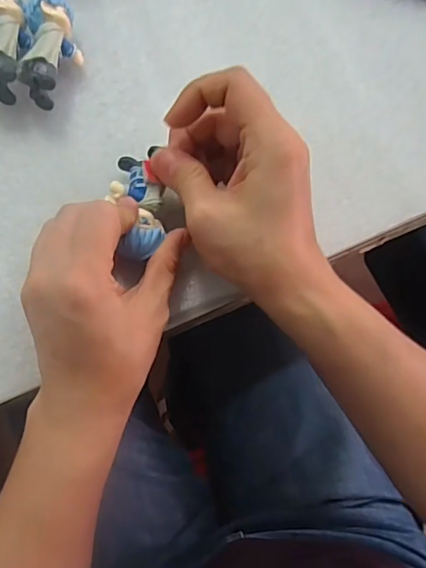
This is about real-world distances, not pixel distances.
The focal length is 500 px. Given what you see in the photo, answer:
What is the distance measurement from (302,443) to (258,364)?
7.9 cm

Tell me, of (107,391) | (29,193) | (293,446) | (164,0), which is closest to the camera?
(107,391)

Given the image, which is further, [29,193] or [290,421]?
[290,421]

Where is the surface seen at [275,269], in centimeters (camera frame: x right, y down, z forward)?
(2.8, -0.6, 24.5)

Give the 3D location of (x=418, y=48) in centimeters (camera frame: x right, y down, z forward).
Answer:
(13.0, -14.8, 36.5)

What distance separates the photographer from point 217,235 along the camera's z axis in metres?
0.247

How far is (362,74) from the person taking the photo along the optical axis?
35.1 cm

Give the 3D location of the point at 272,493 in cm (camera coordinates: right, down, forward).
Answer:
(5.5, 19.3, 45.0)

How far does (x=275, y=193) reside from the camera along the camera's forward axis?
0.244 meters

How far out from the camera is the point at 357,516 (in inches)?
16.93

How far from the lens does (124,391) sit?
23.7cm

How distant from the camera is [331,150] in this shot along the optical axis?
0.332 meters

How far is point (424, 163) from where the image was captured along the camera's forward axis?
1.106 ft

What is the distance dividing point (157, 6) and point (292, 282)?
21.5 cm

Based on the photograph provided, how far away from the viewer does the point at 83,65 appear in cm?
32.1

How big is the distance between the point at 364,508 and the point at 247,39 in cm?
37.6

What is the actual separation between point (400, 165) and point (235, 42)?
0.130 meters

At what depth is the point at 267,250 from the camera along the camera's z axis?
0.799 feet

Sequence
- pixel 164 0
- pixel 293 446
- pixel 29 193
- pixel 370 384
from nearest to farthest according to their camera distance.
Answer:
pixel 370 384
pixel 29 193
pixel 164 0
pixel 293 446

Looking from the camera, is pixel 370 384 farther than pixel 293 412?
No

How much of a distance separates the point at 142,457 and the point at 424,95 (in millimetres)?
346

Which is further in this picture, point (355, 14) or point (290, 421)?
point (290, 421)

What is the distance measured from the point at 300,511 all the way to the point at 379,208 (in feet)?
0.889
